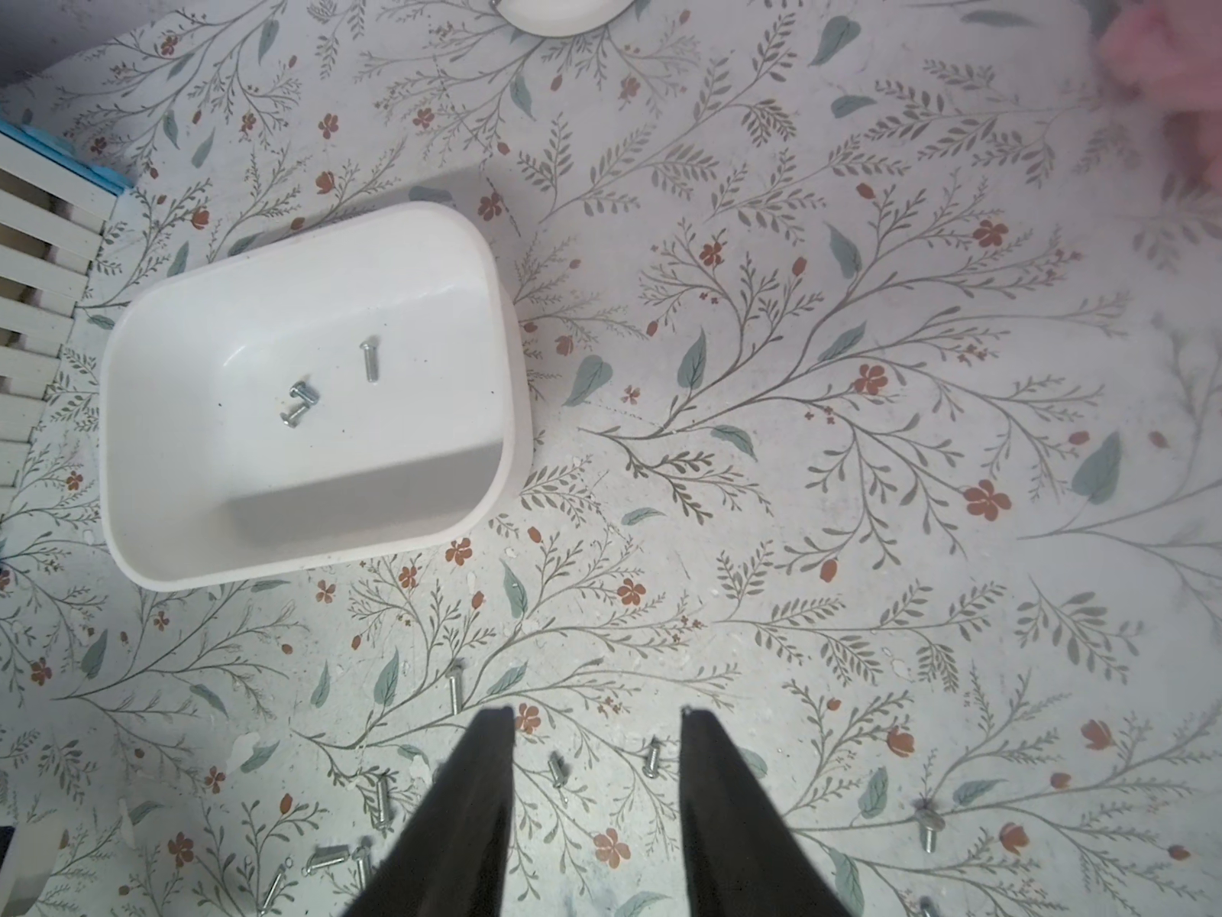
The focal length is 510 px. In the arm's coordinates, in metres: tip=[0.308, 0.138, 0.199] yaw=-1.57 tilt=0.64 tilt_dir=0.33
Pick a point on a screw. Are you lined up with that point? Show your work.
Screw: pixel (327, 857)
Spot straight below the gripper: (678, 601)
Gap right in the image ≈ -0.206 m
Gap up in the image ≈ -0.144 m
Image right, in the arm's axes = (cos(yaw), sin(yaw)) = (cos(-1.57), sin(-1.57)) = (0.001, -1.000)
Image up, in the arm's axes = (-sin(yaw), cos(yaw)) = (1.000, 0.001)
Move = gap right · image right + gap up · image up = -0.206 · (0.001, -1.000) + (-0.144) · (1.000, 0.001) = (-0.144, 0.206) m
New position = tip + move = (0.308, 0.138) + (-0.144, 0.206) = (0.164, 0.344) m
Distance to move = √((-0.144)² + 0.206²) = 0.251 m
Lined up (within 0.02 m)? 0.251 ≥ 0.02, so no
